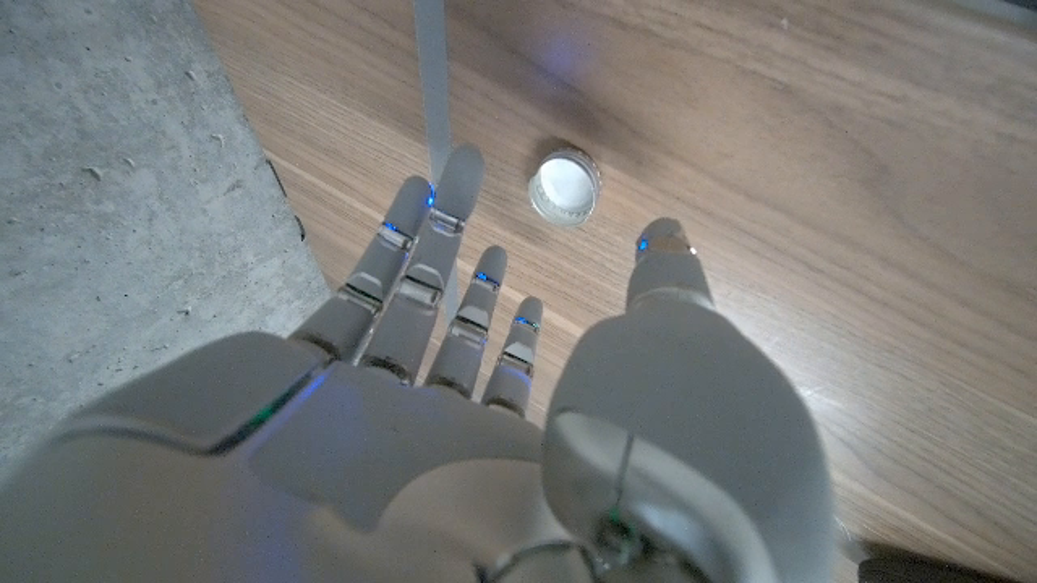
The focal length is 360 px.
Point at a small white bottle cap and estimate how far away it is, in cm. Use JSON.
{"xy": [567, 178], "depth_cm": 19.2}
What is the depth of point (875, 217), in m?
0.140
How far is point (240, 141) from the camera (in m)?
0.340
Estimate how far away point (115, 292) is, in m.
0.306
